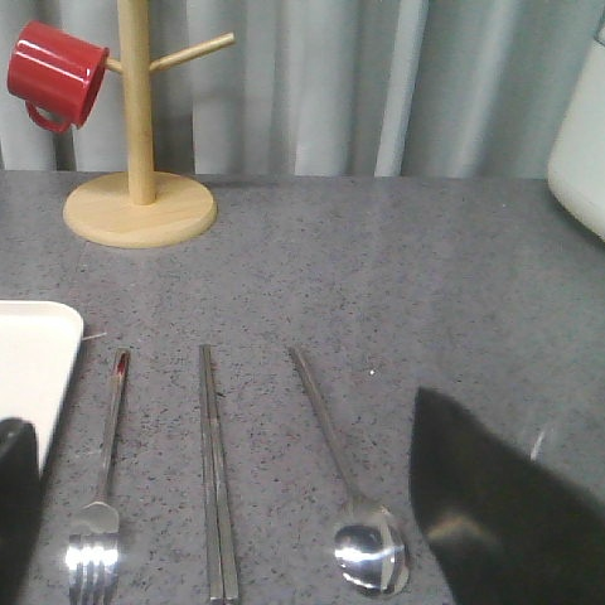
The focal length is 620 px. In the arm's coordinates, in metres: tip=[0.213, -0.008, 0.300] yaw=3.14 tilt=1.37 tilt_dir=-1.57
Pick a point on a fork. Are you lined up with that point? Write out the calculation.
Fork: at (92, 553)
Going straight down, the gripper lands: below the image
Gap right in the image ≈ -0.070 m
Gap up in the image ≈ 0.107 m
Image right, in the arm's axes = (cos(yaw), sin(yaw)) = (cos(3.14), sin(3.14)) = (-1.000, 0.002)
Image up, in the arm's axes = (-sin(yaw), cos(yaw)) = (-0.002, -1.000)
Move = gap right × image right + gap up × image up = -0.070 × (-1.000, 0.002) + 0.107 × (-0.002, -1.000) = (0.070, -0.107) m
Goal = tip + move = (0.213, -0.008) + (0.070, -0.107) = (0.283, -0.115) m
Length of the move = √(0.070² + (-0.107)²) = 0.128 m
Lined up (within 0.02 m)? 0.128 ≥ 0.02, so no
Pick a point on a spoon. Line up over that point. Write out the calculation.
Spoon: at (369, 551)
Going straight down, the gripper lands: below the image
Gap right in the image ≈ 0.066 m
Gap up in the image ≈ 0.114 m
Image right, in the arm's axes = (cos(yaw), sin(yaw)) = (cos(3.14), sin(3.14)) = (-1.000, 0.002)
Image up, in the arm's axes = (-sin(yaw), cos(yaw)) = (-0.002, -1.000)
Move = gap right × image right + gap up × image up = 0.066 × (-1.000, 0.002) + 0.114 × (-0.002, -1.000) = (-0.066, -0.114) m
Goal = tip + move = (0.213, -0.008) + (-0.066, -0.114) = (0.147, -0.122) m
Length of the move = √((-0.066)² + (-0.114)²) = 0.132 m
Lined up to begin with (within 0.02 m)? 0.132 ≥ 0.02, so no
